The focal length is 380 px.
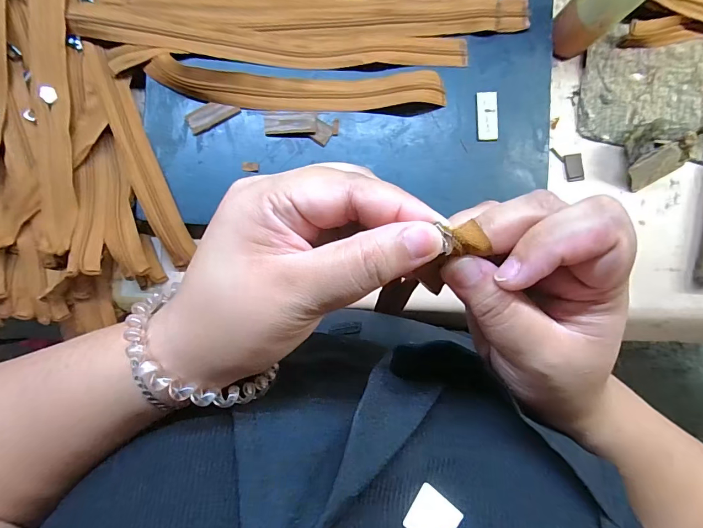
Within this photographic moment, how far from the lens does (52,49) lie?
0.344m

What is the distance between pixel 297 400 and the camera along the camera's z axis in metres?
0.186

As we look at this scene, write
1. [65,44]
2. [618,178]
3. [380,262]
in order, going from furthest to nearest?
[618,178] > [65,44] > [380,262]

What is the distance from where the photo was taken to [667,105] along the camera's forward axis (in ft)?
1.412

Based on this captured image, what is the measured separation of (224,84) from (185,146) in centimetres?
6.8

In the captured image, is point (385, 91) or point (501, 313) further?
point (385, 91)

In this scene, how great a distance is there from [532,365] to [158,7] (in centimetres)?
42.3

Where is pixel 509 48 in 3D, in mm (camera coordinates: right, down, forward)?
(164, -223, 394)

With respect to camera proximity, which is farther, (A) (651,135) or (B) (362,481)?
(A) (651,135)

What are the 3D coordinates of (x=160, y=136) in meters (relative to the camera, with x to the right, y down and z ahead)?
(-0.180, -0.120, 0.357)

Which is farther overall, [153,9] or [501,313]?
[153,9]

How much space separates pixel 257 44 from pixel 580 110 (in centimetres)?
35.1

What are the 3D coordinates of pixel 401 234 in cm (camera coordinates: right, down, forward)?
(1.9, -1.1, 14.2)

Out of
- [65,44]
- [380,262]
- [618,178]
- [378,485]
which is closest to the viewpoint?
[380,262]

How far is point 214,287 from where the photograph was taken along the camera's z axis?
0.482ft

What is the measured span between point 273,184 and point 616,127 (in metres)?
0.444

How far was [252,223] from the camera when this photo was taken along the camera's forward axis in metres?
0.147

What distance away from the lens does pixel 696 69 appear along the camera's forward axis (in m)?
0.436

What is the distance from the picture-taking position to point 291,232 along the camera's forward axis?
15.2cm

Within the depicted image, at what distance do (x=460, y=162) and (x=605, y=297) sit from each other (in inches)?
10.16

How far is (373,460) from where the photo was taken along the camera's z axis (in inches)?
6.30

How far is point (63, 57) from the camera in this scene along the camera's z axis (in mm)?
347
